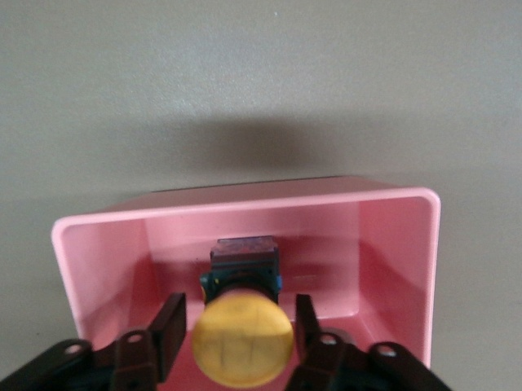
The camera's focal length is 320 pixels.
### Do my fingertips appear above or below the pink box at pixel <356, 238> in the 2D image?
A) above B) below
B

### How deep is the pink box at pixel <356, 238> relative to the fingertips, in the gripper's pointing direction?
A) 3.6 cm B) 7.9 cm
A

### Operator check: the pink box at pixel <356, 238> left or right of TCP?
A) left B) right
B

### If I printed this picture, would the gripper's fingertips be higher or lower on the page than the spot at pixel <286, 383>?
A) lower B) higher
B

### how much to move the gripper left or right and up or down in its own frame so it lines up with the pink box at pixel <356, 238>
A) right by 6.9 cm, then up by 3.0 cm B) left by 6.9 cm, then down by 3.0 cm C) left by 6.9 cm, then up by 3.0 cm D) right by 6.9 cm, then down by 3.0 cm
A

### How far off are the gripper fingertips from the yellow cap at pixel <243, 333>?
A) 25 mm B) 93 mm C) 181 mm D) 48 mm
D

